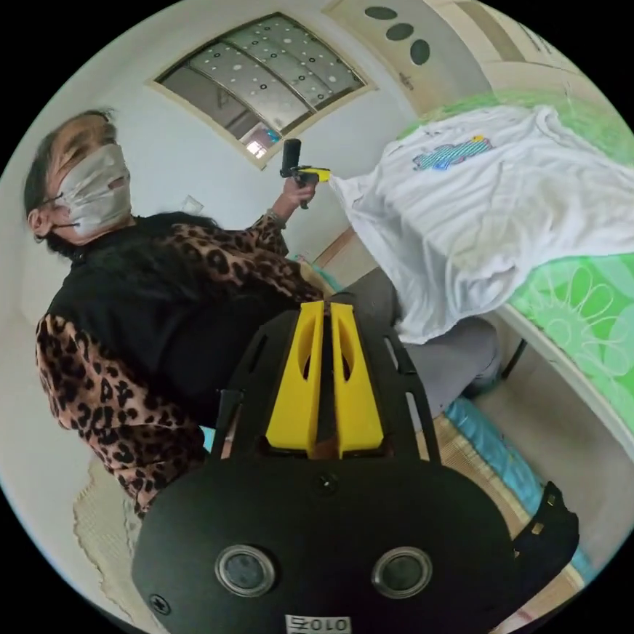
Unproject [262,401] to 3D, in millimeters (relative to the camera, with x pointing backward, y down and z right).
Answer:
(-69, 30, -20)

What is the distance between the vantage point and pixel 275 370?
81 millimetres

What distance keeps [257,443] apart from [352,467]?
0.103 ft

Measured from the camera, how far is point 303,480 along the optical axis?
0.140 ft

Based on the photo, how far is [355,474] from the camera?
0.043m

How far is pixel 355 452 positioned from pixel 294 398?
28mm

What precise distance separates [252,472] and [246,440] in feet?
0.048

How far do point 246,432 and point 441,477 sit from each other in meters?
0.062

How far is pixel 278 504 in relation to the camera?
0.122ft

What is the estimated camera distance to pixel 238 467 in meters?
0.045

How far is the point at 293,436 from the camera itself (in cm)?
5.9

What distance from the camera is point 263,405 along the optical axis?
68 mm

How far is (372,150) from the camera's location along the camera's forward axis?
1246 mm

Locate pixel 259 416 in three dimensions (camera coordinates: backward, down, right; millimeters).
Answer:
(-65, 34, -21)

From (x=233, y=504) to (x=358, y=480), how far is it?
1.34 inches

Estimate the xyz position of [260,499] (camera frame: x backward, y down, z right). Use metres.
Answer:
(-0.038, 0.046, -0.015)

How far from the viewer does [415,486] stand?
3.8cm
